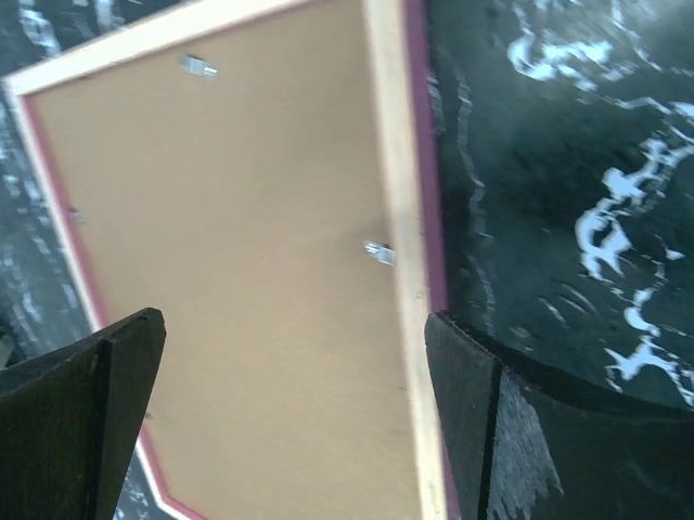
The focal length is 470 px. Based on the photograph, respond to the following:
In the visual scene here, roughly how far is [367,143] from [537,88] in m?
0.075

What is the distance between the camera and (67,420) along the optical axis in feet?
0.288

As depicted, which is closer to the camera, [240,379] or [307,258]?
[307,258]

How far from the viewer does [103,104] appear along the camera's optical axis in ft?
1.040

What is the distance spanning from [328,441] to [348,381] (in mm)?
61

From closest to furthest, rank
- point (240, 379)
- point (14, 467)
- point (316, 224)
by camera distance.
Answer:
point (14, 467)
point (316, 224)
point (240, 379)

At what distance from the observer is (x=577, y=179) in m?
0.179

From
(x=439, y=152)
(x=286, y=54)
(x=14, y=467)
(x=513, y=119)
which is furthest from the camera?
(x=286, y=54)

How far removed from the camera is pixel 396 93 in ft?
0.669

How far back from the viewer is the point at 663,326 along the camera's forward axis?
18.2cm

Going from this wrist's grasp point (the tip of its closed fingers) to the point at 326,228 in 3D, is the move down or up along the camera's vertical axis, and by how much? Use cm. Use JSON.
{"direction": "up", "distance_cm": 3.6}

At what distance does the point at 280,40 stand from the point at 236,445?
314 millimetres

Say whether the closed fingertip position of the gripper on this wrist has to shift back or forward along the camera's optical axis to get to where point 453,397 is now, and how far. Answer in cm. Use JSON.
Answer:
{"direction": "back", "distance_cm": 2.6}

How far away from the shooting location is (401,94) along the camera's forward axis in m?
0.203

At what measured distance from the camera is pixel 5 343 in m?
0.391

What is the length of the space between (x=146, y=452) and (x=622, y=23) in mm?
531

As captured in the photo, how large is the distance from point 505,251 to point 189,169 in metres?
0.197

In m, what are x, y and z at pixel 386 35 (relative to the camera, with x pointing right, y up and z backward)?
(0.016, 0.092, -0.194)

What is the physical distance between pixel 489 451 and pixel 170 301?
1.025ft

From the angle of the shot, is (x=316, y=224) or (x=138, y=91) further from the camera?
(x=138, y=91)

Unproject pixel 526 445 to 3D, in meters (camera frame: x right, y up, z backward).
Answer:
(0.031, -0.032, -0.082)

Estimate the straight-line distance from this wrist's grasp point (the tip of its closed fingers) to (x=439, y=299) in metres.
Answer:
0.102

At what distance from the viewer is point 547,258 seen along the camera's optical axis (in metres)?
0.196

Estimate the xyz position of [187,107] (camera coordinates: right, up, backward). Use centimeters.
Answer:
(-9.6, 9.1, -27.5)

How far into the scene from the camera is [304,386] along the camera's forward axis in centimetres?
31.0

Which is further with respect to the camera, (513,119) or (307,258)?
(307,258)

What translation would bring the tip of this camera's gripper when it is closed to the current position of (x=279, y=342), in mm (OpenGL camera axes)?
(-27, -35, -159)
